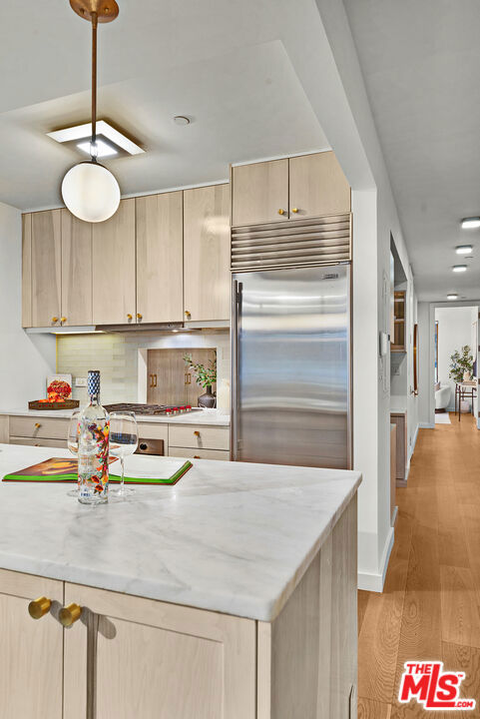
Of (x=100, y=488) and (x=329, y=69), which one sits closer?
(x=100, y=488)

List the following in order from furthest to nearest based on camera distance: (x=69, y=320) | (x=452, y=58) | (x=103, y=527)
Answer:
(x=69, y=320), (x=452, y=58), (x=103, y=527)

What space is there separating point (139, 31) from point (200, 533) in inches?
59.0

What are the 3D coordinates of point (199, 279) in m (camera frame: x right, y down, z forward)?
(-0.28, -0.56, 3.43)

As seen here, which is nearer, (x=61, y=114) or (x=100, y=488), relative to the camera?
(x=100, y=488)

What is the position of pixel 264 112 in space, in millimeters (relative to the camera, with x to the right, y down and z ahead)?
(126, -1248, 2506)

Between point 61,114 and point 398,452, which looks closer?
point 61,114

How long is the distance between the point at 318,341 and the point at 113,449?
1818 mm

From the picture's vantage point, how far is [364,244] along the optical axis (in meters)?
2.79

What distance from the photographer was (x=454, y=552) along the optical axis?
10.7 ft

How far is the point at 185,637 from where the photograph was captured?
2.62 ft

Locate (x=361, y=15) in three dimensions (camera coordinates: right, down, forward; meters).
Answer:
(0.43, -1.20, 1.74)

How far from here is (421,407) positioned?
9.71 metres

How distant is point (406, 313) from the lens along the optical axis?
5297 mm

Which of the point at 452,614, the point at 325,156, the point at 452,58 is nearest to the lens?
the point at 452,58

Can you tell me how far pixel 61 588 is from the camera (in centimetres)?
88

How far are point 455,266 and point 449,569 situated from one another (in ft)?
14.0

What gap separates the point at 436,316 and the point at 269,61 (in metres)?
12.6

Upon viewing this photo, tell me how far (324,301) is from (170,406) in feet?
5.34

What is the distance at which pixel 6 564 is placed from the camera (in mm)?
904

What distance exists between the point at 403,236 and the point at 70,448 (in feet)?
14.4

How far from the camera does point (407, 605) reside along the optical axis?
258 centimetres

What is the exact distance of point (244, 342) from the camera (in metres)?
3.07
